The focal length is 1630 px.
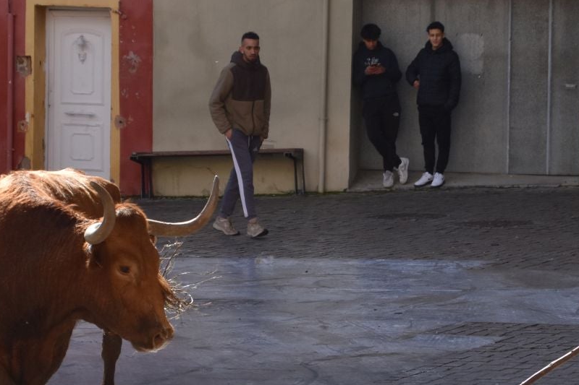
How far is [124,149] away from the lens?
68.3ft

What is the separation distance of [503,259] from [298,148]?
6092 millimetres

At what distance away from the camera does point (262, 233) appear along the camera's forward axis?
16.0 metres

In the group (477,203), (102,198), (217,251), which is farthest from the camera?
(477,203)

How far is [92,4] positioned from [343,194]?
4012mm

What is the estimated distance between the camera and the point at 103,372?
884 centimetres

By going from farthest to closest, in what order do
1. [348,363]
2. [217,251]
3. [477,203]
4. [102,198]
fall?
1. [477,203]
2. [217,251]
3. [348,363]
4. [102,198]

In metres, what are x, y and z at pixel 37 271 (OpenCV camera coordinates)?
(-1.11, 0.35, 7.22)

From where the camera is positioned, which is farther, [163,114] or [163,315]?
[163,114]

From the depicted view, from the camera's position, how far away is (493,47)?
66.8 feet

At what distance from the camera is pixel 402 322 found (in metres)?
11.7

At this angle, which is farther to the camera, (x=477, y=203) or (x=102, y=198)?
(x=477, y=203)

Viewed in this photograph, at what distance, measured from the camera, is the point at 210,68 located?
20.4m

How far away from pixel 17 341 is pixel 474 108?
549 inches

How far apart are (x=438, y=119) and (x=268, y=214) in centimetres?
291

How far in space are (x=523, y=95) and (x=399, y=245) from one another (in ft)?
18.0

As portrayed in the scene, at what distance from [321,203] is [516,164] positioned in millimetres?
2912

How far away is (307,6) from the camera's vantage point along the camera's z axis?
20.1 meters

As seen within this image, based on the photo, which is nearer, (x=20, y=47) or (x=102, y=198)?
(x=102, y=198)

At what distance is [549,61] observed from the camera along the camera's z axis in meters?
20.3

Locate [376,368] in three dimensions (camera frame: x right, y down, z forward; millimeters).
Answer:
(541, 1090, 10083)

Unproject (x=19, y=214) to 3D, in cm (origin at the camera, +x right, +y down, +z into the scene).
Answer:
(-121, 10, 731)

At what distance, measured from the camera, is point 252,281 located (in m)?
13.7
